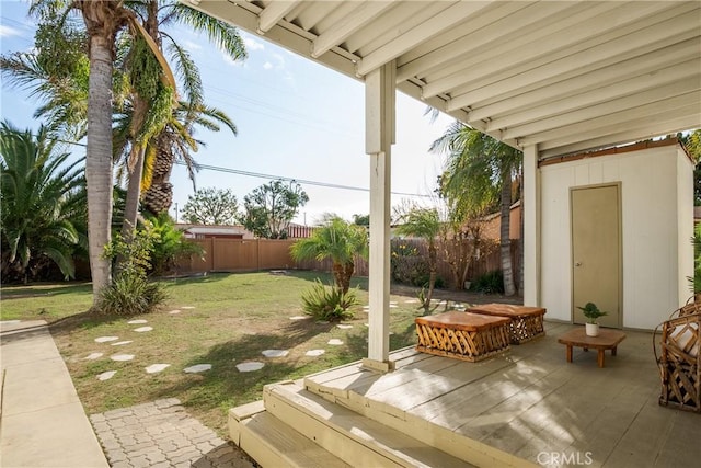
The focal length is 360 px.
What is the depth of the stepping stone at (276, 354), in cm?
447.7
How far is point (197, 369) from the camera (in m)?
3.93
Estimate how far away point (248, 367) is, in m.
3.99
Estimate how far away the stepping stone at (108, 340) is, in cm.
514.5
